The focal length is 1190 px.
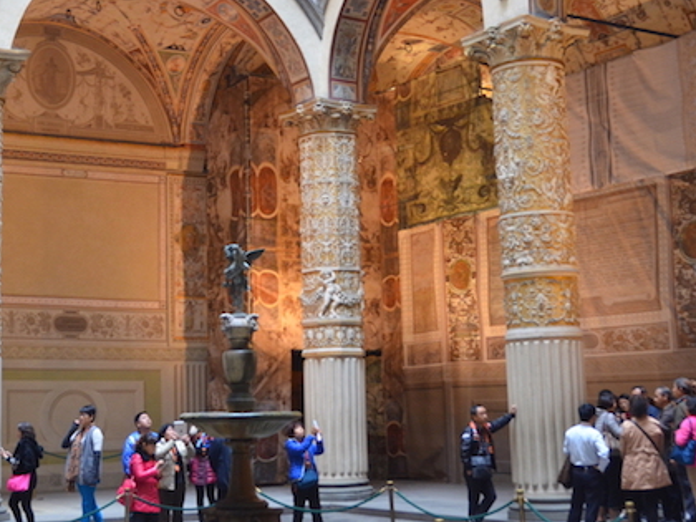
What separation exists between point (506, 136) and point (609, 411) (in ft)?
10.5

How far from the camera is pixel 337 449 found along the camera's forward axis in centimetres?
1515

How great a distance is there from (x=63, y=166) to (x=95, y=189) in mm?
621

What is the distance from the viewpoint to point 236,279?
964 centimetres

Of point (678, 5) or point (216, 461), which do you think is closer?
point (216, 461)

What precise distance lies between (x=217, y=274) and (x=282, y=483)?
347 centimetres

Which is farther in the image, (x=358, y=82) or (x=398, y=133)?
(x=398, y=133)

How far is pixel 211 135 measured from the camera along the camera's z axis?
770 inches

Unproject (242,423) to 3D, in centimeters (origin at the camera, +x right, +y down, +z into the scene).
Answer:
(-77, 118, 872)

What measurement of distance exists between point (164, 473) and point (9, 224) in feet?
26.2

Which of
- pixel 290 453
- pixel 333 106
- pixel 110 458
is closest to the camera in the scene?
pixel 290 453

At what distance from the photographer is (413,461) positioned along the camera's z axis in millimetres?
19743

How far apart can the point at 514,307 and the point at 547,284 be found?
455mm

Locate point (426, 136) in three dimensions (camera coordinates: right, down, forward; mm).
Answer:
(1307, -2071, 19738)

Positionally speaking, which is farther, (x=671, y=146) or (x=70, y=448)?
(x=671, y=146)

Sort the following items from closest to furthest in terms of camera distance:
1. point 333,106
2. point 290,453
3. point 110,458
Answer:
point 290,453 < point 333,106 < point 110,458

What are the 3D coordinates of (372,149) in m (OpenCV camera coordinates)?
(0.42, -1.93, 20.58)

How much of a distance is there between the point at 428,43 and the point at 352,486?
775cm

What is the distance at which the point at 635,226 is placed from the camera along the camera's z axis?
16135mm

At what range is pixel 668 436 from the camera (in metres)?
11.2

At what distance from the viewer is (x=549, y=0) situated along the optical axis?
12.9 metres

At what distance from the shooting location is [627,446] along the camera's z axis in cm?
1050

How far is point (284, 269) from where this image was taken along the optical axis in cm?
1952
